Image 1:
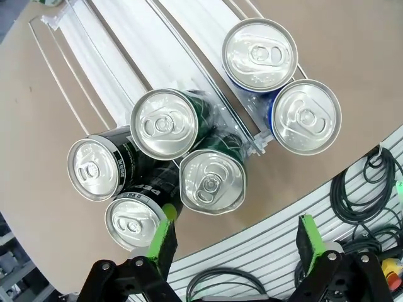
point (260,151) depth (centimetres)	29.0
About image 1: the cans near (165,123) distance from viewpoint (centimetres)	15.7
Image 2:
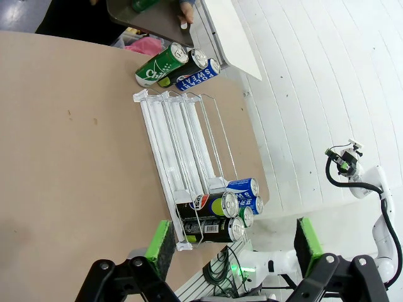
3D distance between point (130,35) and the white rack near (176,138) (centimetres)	140.6
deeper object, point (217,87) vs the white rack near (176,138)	point (217,87)
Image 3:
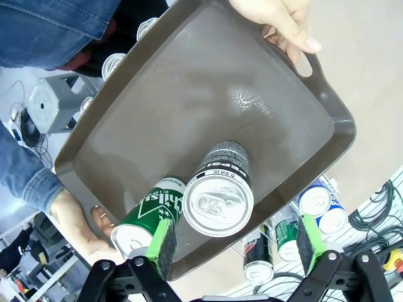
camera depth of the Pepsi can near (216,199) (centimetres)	16.9
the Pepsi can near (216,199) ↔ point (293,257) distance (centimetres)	25.1
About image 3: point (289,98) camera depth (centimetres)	27.1
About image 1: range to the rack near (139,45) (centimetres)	27.8
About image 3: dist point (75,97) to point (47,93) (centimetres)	17.0
